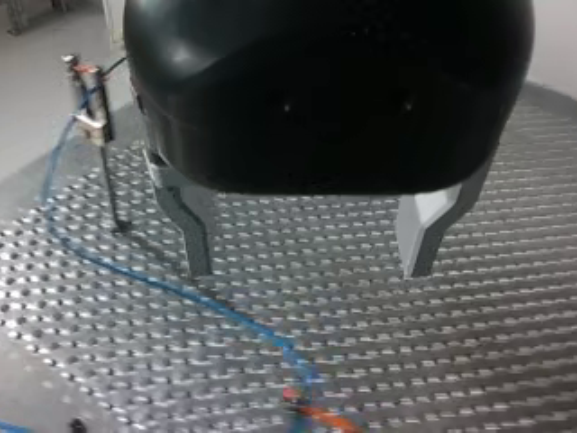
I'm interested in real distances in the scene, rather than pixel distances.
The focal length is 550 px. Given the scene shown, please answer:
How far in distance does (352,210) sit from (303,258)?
0.083 metres

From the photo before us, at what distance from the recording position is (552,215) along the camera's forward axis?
1.870 feet

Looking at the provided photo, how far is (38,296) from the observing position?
0.450 metres

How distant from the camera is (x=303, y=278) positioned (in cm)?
48.8

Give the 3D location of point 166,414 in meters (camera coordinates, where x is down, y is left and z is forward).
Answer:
(0.144, 0.089, 0.393)

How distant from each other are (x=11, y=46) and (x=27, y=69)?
0.177 meters

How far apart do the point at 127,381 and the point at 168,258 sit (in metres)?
0.121

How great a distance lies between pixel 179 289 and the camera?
1.536 feet

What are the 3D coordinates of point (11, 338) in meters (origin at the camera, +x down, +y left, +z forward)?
(0.096, 0.217, 0.421)

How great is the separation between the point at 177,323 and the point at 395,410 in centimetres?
18.4

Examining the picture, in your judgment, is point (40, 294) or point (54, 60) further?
point (54, 60)

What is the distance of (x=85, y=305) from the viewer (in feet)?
1.470

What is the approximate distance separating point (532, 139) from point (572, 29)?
0.735 feet

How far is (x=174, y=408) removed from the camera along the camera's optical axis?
1.299 feet

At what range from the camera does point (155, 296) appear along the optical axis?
1.514 ft

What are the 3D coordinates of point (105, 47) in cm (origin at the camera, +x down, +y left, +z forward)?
(-61.9, 67.3, 201.6)

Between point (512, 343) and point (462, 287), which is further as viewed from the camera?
point (462, 287)

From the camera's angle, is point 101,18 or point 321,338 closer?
point 321,338

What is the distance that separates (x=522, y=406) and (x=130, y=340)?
12.13 inches

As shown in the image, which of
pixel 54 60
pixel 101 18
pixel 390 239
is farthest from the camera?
pixel 101 18

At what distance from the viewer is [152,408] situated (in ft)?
1.294

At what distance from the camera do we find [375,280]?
0.494 meters

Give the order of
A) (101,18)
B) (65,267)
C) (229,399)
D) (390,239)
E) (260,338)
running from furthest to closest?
(101,18) → (390,239) → (65,267) → (260,338) → (229,399)
